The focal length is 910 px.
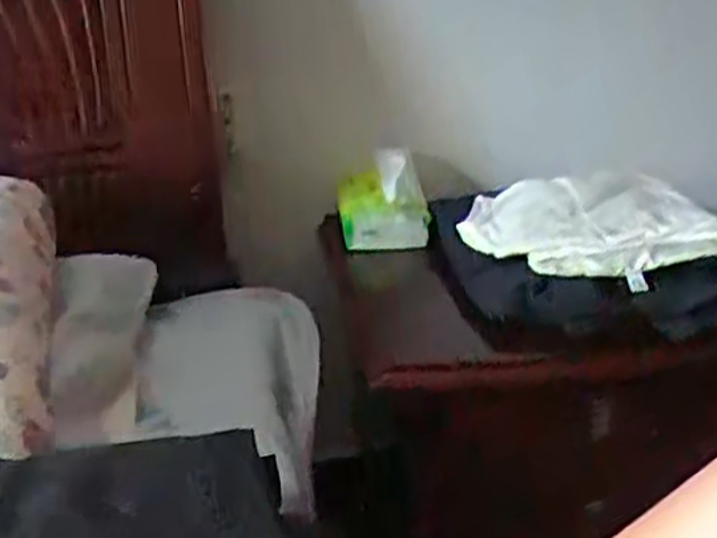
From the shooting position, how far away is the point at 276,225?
118.1cm

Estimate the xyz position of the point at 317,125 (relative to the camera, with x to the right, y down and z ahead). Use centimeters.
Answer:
(-4.7, -16.3, 104.8)

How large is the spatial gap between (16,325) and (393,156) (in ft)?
1.734

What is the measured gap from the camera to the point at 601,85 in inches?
53.34

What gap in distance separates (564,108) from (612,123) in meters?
0.116

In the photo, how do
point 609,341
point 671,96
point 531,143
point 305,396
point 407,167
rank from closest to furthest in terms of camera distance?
point 609,341, point 305,396, point 407,167, point 531,143, point 671,96

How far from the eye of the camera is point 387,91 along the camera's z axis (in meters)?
1.072

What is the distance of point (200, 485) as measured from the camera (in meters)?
0.632

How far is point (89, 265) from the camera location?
0.938 meters

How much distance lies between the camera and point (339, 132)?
1072 mm

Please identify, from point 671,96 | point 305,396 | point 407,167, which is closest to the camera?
point 305,396

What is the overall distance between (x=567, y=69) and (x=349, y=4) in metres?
0.523

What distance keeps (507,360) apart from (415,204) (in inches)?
11.20

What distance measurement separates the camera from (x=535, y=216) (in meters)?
1.031

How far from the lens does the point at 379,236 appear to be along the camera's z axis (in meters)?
1.063

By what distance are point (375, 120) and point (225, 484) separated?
23.03 inches

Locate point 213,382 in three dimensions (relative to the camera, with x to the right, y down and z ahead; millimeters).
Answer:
(-148, 117, 944)

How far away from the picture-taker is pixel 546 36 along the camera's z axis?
123.7cm

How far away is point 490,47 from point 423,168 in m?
0.170

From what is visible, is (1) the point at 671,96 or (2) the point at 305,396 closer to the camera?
(2) the point at 305,396

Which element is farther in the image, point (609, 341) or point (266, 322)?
point (266, 322)

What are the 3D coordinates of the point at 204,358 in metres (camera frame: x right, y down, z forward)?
(-0.160, 0.093, 0.955)
